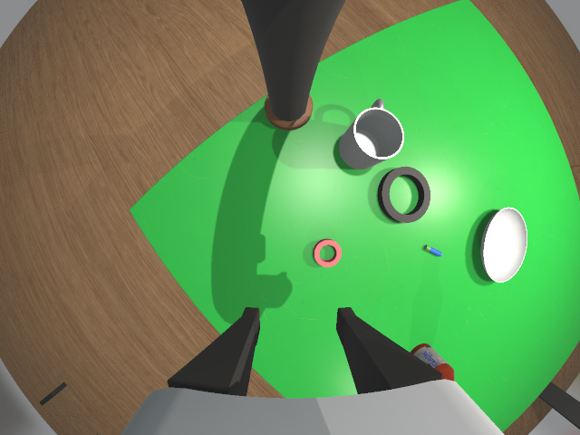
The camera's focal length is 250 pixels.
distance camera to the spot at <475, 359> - 18.8 inches
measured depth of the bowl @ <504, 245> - 18.0 inches
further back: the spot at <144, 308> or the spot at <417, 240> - The spot at <144, 308>
